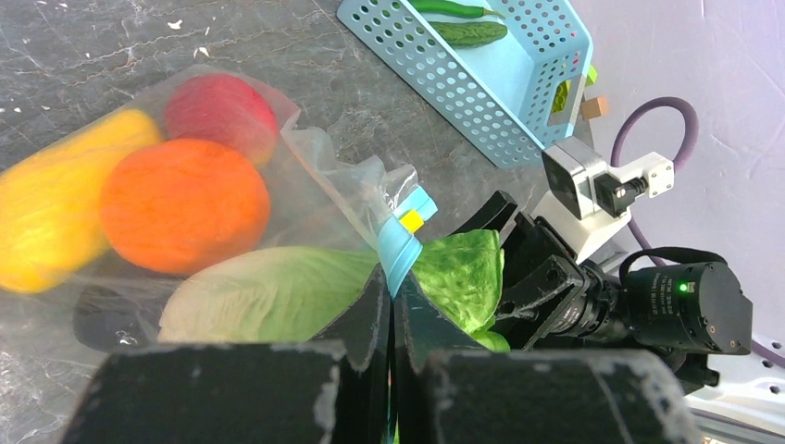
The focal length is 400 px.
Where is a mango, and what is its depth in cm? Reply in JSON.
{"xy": [56, 208], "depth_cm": 22.4}
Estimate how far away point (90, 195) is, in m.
0.23
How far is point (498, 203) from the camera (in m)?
0.30
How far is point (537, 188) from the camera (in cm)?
56.5
